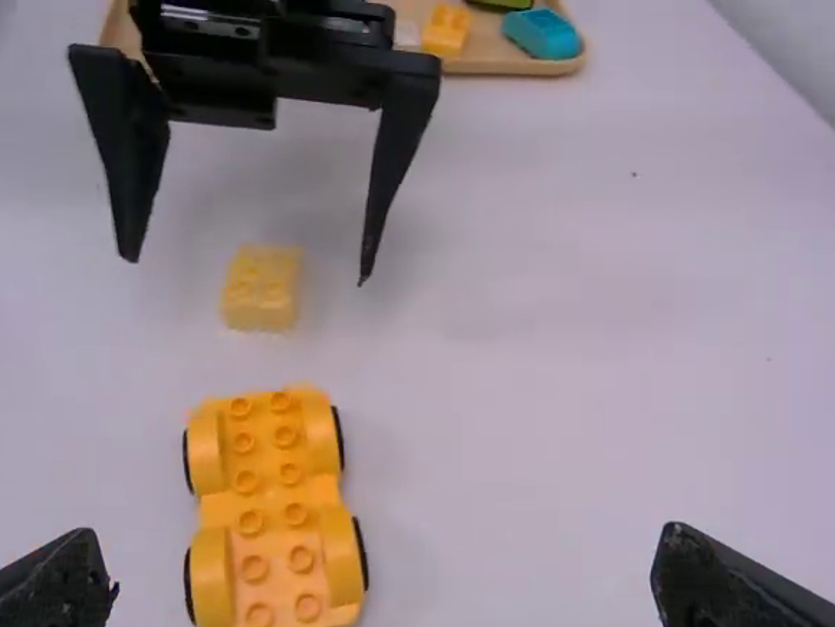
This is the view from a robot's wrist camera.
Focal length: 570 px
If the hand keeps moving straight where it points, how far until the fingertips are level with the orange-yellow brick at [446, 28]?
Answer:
Approx. 43.3cm
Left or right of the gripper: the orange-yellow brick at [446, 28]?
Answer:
Right
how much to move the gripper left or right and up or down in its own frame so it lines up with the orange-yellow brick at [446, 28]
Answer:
Right: 5.1cm; up: 10.9cm
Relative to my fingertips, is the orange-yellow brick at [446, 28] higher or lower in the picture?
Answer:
Higher
